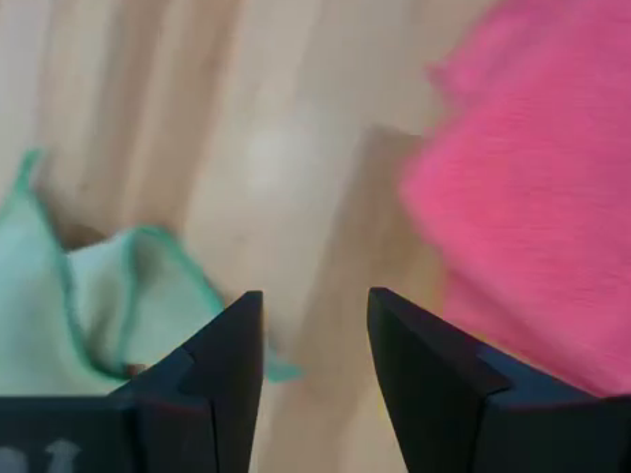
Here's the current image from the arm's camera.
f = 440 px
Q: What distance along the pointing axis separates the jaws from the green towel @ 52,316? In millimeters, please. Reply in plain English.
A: Moving straight along its axis, the tool tip reaches the level of the green towel @ 52,316 after 149 mm.
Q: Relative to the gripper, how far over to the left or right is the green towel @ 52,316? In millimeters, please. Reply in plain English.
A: Seen from the wrist camera, the green towel @ 52,316 is offset from the fingertips by 152 mm to the left.
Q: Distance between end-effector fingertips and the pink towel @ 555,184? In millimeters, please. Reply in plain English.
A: Measured from the fingertips, the pink towel @ 555,184 is 87 mm away.
